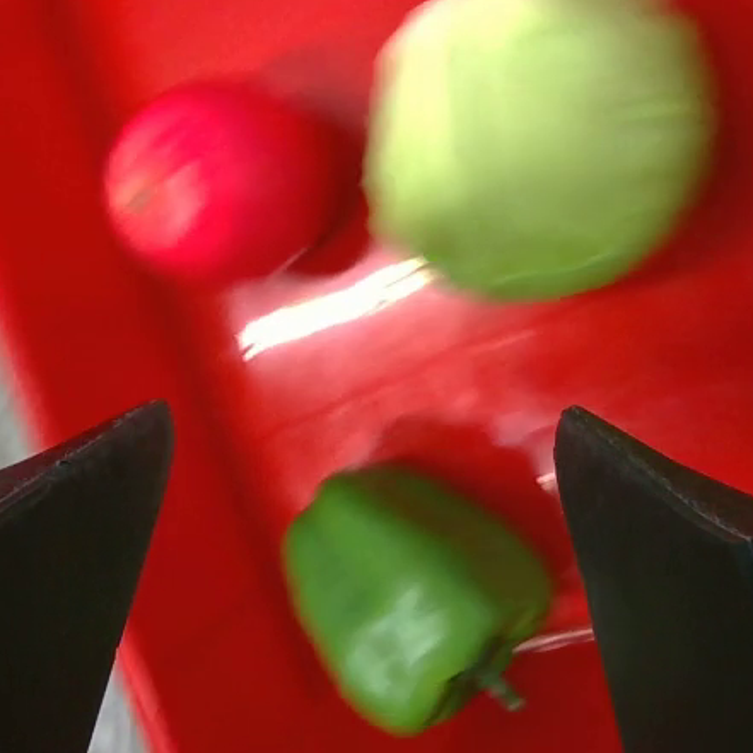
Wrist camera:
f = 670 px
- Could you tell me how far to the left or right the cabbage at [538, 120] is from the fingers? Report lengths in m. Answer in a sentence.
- To line the gripper up with the cabbage at [538, 120], it needs to move 0.044 meters right.
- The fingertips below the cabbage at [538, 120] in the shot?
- Yes.
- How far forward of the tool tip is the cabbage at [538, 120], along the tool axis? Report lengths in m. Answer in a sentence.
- The approach-axis offset between the TCP and the cabbage at [538, 120] is 0.070 meters.
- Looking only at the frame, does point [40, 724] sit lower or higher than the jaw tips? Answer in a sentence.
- Point [40, 724] is lower in the frame.
